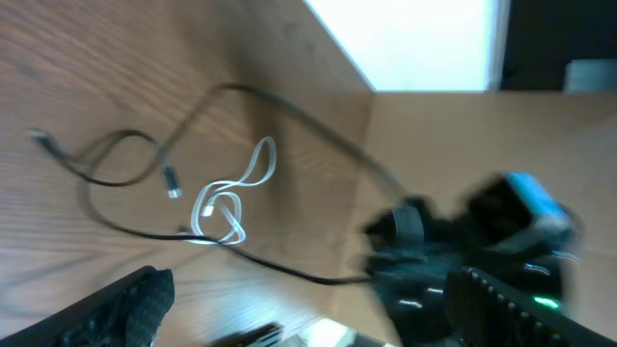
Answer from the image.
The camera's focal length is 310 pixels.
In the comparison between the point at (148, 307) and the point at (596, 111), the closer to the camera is the point at (148, 307).
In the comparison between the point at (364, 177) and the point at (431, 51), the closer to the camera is the point at (431, 51).
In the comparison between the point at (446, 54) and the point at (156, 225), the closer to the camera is the point at (156, 225).
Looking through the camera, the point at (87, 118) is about 348 mm away.
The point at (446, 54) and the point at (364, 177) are 460 mm apart.
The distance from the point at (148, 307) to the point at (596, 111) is 1086 mm.
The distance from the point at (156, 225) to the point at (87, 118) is 169 mm.
